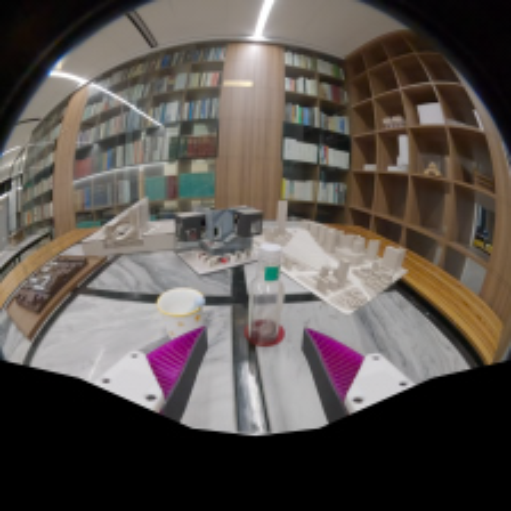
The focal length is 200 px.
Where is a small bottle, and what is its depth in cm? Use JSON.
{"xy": [268, 290], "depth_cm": 34.2}
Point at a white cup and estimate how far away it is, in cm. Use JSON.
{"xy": [183, 299], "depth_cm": 41.2}
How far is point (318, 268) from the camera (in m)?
0.748
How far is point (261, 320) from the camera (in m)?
0.361
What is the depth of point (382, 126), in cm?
154.1
